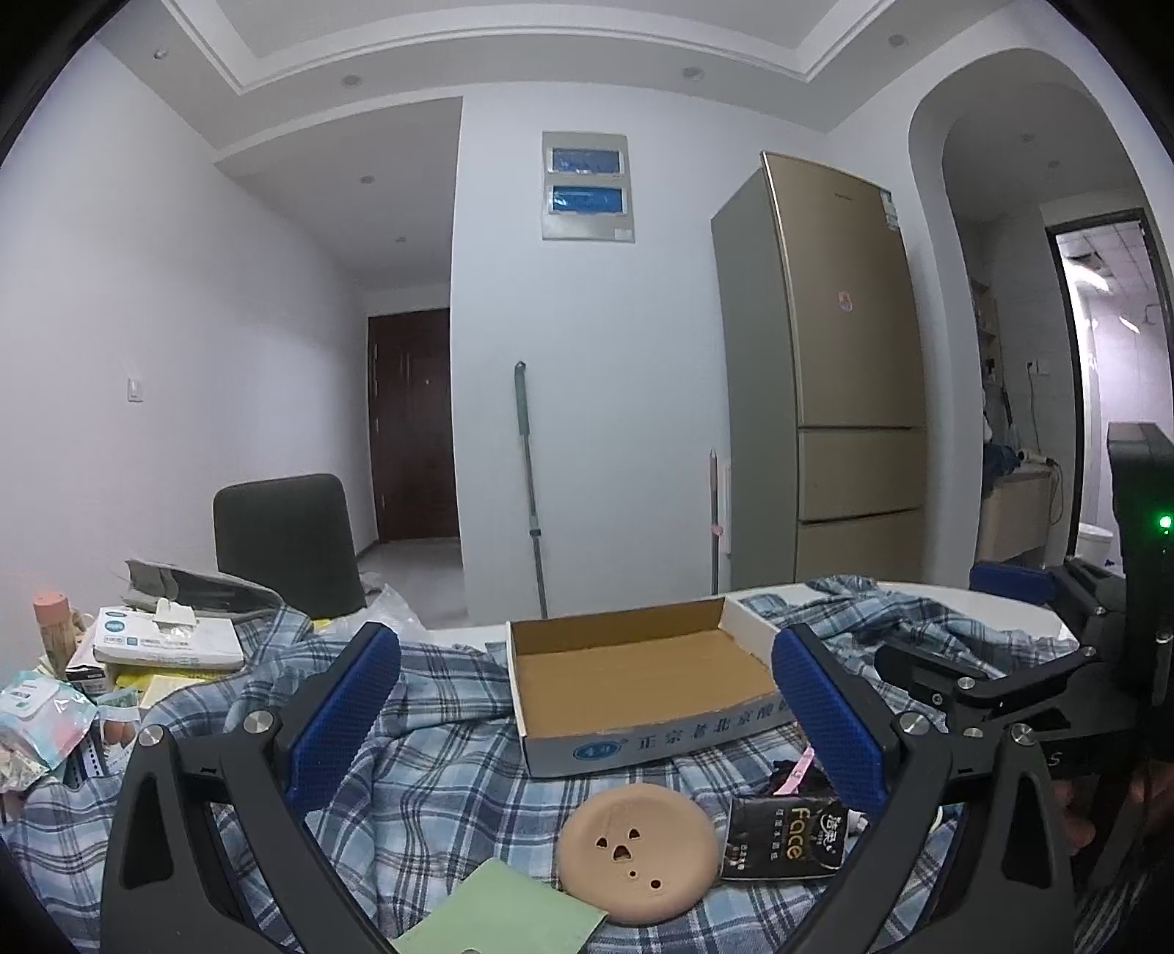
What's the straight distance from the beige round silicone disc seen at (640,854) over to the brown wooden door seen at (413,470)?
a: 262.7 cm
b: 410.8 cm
b
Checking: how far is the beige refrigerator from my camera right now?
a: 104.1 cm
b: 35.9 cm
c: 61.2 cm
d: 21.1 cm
a
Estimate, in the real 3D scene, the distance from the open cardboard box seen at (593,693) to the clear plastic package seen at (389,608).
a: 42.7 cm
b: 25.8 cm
b
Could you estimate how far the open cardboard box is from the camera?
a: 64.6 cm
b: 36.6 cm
b
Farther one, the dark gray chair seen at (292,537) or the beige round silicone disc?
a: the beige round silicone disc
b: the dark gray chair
b
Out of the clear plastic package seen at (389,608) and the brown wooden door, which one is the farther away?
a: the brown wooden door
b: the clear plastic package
a
